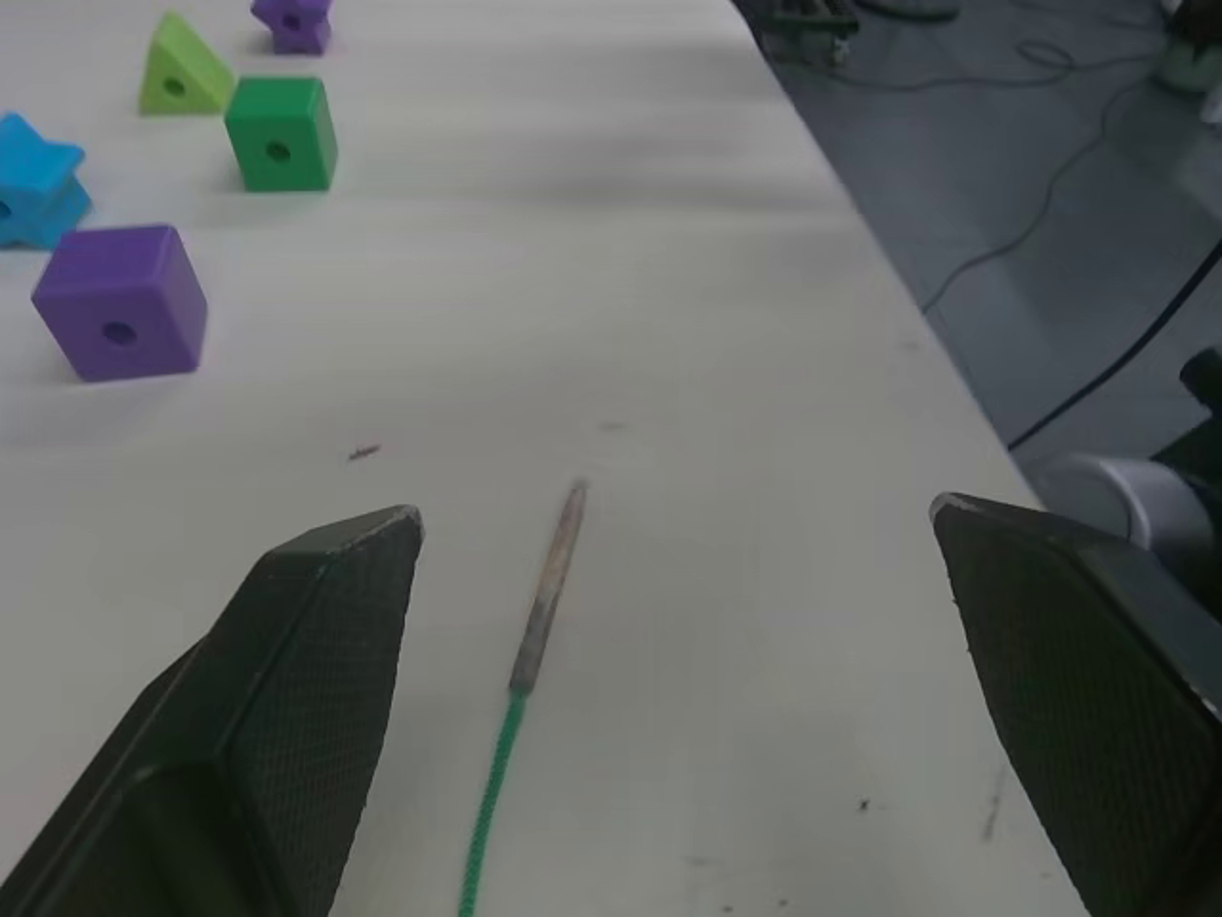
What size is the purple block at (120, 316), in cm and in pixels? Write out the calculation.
Actual size ~ 3.8 cm
Endpoints: (113, 230), (125, 376)
Size in the image = sqrt((125 - 113)**2 + (376 - 230)**2) = 146 px
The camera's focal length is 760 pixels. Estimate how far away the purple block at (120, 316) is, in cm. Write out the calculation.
Distance = focal length * actual size / size in the image = 760 * 3.8 / 146 = 19.8 cm
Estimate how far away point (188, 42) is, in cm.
29.3
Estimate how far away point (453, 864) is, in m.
0.122
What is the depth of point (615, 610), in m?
0.156
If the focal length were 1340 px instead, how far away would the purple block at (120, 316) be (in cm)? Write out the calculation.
Distance = focal length * actual size / size in the image = 1340 * 3.8 / 146 = 34.9 cm
